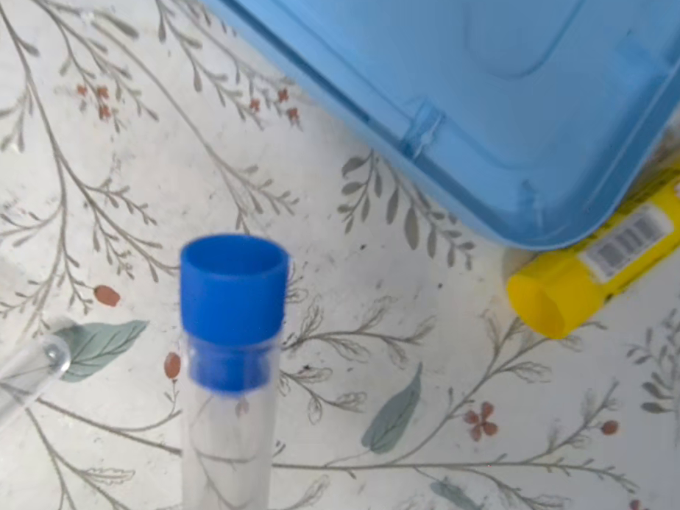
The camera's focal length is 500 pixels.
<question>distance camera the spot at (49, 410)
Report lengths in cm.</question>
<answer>The spot at (49, 410) sits about 14.1 cm away.</answer>
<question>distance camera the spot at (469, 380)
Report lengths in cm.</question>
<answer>The spot at (469, 380) sits about 20.2 cm away.</answer>
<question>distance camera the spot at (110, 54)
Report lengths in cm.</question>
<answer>The spot at (110, 54) sits about 14.6 cm away.</answer>
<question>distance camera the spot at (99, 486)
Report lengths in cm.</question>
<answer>The spot at (99, 486) sits about 14.8 cm away.</answer>
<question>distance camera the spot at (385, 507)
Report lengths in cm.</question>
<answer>The spot at (385, 507) sits about 19.0 cm away.</answer>
